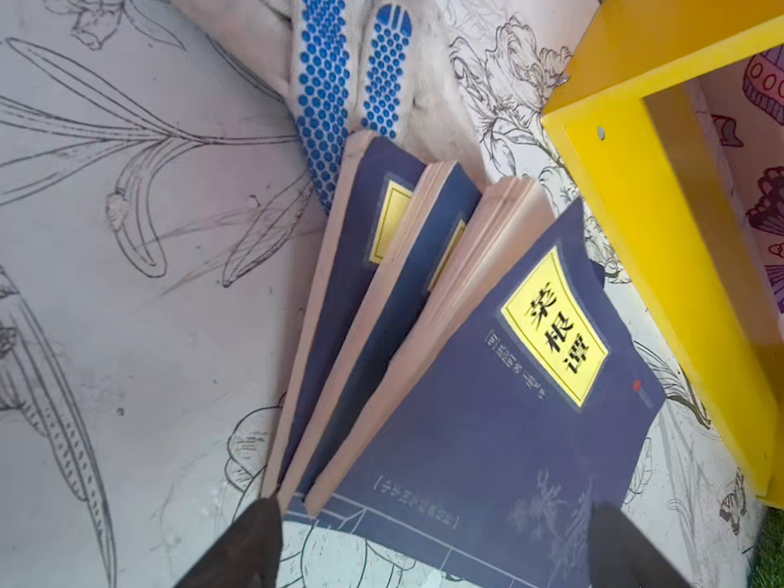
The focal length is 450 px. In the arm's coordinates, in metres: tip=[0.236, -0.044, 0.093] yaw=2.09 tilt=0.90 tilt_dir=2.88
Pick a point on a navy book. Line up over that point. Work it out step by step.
Navy book: pixel (508, 442)
Going straight down, the gripper lands at: (298, 469)
Gap right in the picture ≈ 0.088 m
Gap up in the picture ≈ -0.005 m (measured parallel to the ground, though from here the point appears above the landing spot)
Picture right, in the arm's axes = (cos(yaw), sin(yaw)) = (cos(2.09), sin(2.09)) = (-0.496, 0.868)
Picture up, in the arm's axes = (-sin(yaw), cos(yaw)) = (-0.868, -0.496)
Move = gap right × picture right + gap up × picture up = 0.088 × (-0.496, 0.868) + (-0.005) × (-0.868, -0.496) = (-0.039, 0.079) m
Goal = tip + move = (0.236, -0.044) + (-0.039, 0.079) = (0.197, 0.035) m
Length of the move = √((-0.039)² + 0.079²) = 0.088 m
Already lined up (within 0.02 m)? 0.088 ≥ 0.02, so no
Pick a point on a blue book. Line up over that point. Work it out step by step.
Blue book: pixel (446, 196)
Going straight down, the gripper lands at: (298, 469)
Gap right in the picture ≈ 0.048 m
Gap up in the picture ≈ 0.086 m
Picture right, in the arm's axes = (cos(yaw), sin(yaw)) = (cos(2.09), sin(2.09)) = (-0.496, 0.868)
Picture up, in the arm's axes = (-sin(yaw), cos(yaw)) = (-0.868, -0.496)
Move = gap right × picture right + gap up × picture up = 0.048 × (-0.496, 0.868) + 0.086 × (-0.868, -0.496) = (-0.098, -0.001) m
Goal = tip + move = (0.236, -0.044) + (-0.098, -0.001) = (0.138, -0.045) m
Length of the move = √((-0.098)² + (-0.001)²) = 0.098 m
Already lined up (within 0.02 m)? 0.098 ≥ 0.02, so no
